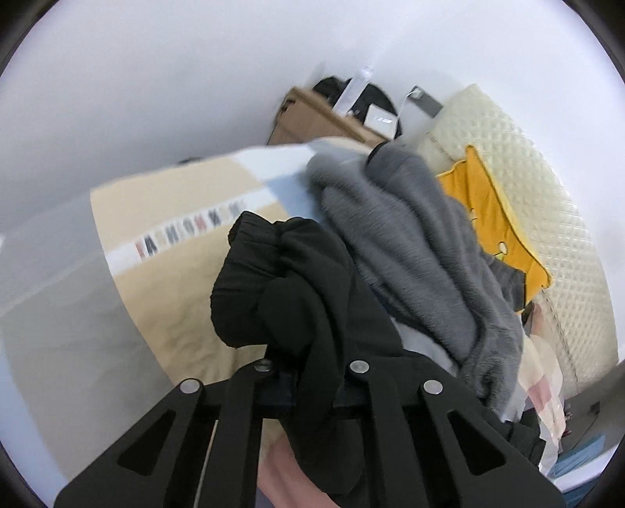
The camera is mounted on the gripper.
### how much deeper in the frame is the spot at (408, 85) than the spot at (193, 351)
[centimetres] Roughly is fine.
66

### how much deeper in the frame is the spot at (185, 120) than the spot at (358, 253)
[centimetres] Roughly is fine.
29

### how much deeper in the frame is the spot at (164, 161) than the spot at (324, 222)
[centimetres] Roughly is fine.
32

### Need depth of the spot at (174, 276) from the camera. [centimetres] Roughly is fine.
21

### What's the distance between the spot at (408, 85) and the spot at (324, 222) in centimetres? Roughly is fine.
100

